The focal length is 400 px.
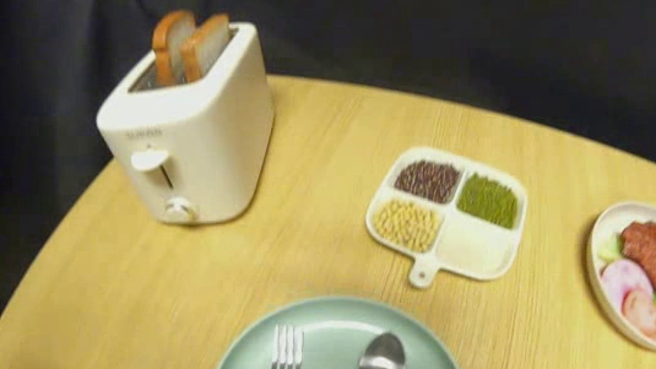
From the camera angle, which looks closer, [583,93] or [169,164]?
[169,164]

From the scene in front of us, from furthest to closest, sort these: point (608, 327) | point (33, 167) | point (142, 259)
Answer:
point (33, 167) → point (142, 259) → point (608, 327)

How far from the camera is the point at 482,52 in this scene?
23.60 inches

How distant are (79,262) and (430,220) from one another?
422 millimetres

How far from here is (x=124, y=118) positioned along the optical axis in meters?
0.32

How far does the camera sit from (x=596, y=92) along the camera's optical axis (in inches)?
21.25

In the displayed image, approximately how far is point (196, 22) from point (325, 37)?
1.018 feet

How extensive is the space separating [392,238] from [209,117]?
22.7cm

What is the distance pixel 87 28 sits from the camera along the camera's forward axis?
66.5cm

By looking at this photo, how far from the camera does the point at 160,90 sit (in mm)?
376

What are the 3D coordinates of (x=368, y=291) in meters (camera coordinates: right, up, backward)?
(0.039, -0.118, -0.376)

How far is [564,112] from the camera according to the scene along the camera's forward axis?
601mm

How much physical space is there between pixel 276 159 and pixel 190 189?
0.17m

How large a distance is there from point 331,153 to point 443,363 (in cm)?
34.3

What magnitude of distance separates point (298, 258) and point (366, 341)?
0.422 ft

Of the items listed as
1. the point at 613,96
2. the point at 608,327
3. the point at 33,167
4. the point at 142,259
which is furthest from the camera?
the point at 33,167

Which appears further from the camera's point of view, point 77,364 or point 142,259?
point 142,259

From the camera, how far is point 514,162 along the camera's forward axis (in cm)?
51.7

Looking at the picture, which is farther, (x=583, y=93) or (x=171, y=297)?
(x=583, y=93)

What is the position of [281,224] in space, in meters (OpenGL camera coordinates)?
(-0.053, -0.051, -0.448)

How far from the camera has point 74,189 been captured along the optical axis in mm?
830

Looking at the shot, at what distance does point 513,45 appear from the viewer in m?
0.56

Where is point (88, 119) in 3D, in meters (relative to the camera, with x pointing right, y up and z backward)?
(-0.531, 0.193, -0.780)
